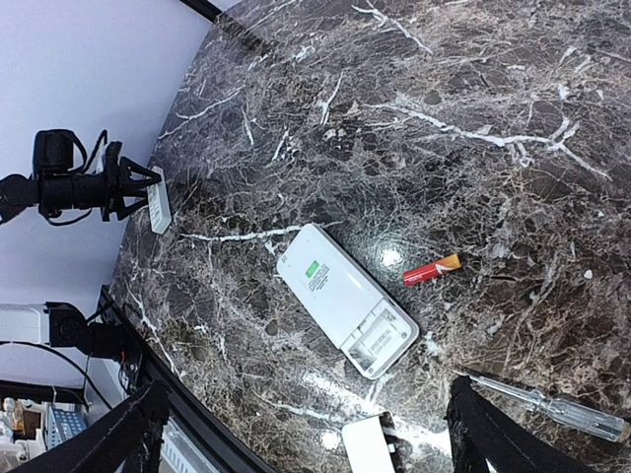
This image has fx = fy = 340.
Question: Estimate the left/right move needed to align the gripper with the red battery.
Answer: 97 mm right

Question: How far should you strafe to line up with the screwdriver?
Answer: 161 mm right

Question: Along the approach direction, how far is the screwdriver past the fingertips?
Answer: 20 mm

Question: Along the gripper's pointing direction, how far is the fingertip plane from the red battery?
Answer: 125 mm

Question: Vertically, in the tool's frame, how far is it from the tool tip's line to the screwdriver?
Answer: 72 mm down

